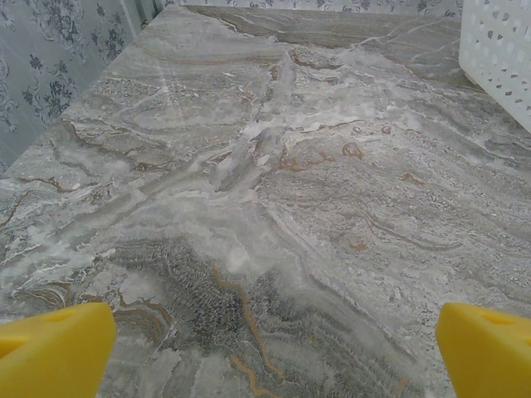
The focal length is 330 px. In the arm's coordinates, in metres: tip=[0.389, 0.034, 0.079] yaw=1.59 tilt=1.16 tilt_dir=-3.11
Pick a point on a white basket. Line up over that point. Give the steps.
White basket: pixel (494, 51)
Where the gripper would land: (278, 373)
Offset right in the picture: about 0.150 m
Offset up in the picture: about 0.185 m
Picture right, in the arm's axes = (cos(yaw), sin(yaw)) = (cos(1.59), sin(1.59)) = (-0.019, 1.000)
Picture up, in the arm's axes = (-sin(yaw), cos(yaw)) = (-1.000, -0.019)
Move = offset right * picture right + offset up * picture up = 0.150 * (-0.019, 1.000) + 0.185 * (-1.000, -0.019) = (-0.188, 0.146) m
Goal = tip + move = (0.389, 0.034) + (-0.188, 0.146) = (0.201, 0.180) m
Length of the move = sqrt((-0.188)^2 + 0.146^2) = 0.238 m
Lined up already (within 0.02 m)? 0.238 >= 0.02, so no
